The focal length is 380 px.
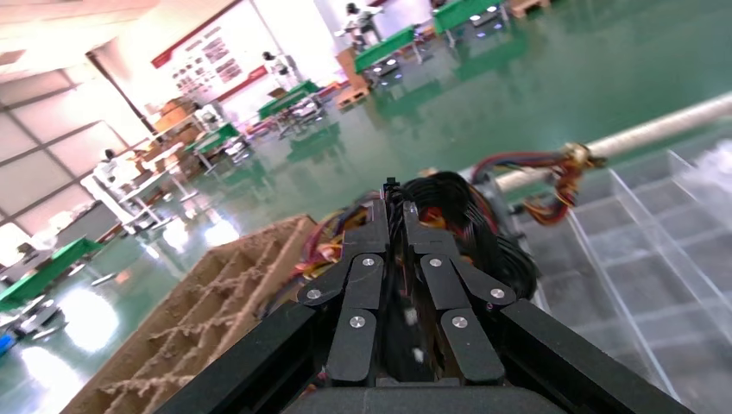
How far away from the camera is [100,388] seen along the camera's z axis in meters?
0.506

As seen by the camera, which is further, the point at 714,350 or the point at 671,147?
the point at 671,147

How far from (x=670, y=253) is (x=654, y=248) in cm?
1.8

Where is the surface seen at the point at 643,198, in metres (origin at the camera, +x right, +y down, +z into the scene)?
(0.358, -0.015, 0.487)

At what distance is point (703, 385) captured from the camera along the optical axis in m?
0.307

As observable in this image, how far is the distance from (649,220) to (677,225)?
2.8cm

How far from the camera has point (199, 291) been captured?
63.1cm

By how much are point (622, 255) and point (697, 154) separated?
0.169 meters

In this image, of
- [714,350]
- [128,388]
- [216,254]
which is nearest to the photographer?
[714,350]

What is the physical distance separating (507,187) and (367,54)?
7.499 m

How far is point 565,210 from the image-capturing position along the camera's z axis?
18.87 inches

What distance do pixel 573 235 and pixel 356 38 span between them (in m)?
8.210

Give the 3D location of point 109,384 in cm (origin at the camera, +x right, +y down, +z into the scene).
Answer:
(-35.7, 23.9, 51.2)

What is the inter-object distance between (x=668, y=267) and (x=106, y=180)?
923.2 cm

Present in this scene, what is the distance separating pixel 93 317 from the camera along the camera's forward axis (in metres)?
4.626

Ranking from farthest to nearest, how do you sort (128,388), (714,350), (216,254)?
(216,254), (128,388), (714,350)

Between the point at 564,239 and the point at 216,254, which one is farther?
the point at 216,254

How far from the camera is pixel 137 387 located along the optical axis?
0.467m

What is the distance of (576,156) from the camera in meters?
0.470

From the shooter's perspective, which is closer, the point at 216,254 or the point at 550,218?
the point at 550,218

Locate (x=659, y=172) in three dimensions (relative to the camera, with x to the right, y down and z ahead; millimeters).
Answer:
(387, -50, 498)

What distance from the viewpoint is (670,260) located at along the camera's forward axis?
406mm

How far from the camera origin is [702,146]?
474 mm
